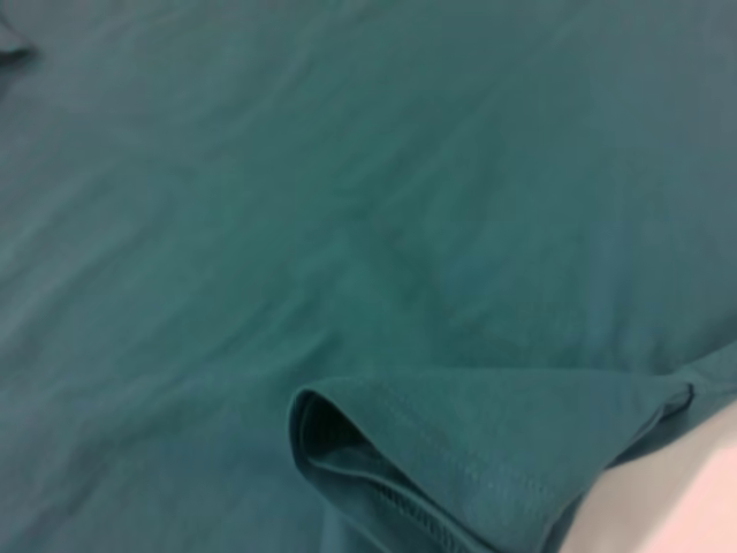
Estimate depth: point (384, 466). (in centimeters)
It's roughly 22.6 centimeters from the lens.
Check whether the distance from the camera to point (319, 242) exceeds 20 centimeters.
yes
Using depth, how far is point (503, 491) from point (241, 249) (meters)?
Somewhere around 0.144 meters.
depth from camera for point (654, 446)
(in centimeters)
Maybe 22.9 centimeters.
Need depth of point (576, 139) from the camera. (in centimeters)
Depth: 31.0 centimeters.
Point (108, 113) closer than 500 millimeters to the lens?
yes
